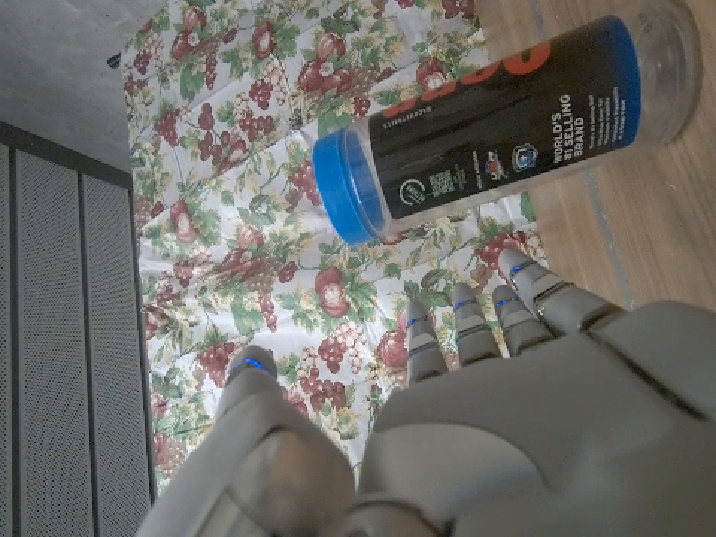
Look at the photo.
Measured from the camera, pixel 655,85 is 13.8 centimeters away.
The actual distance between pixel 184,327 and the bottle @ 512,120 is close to 79.4 centimeters.
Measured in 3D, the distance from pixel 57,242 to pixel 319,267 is 120.4 centimeters.
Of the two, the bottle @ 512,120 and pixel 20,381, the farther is pixel 20,381.
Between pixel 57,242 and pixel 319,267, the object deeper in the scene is pixel 57,242.
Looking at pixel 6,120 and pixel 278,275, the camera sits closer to pixel 278,275.
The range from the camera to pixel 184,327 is 77.7 centimeters.
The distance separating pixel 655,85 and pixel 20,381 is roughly 156.5 centimeters.
